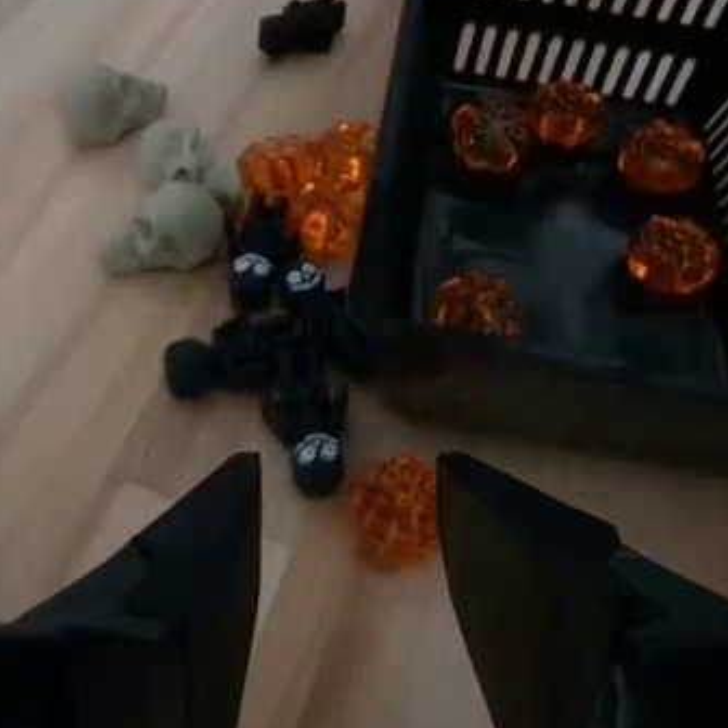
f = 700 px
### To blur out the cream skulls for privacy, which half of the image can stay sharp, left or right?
right

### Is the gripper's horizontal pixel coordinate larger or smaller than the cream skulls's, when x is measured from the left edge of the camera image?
larger

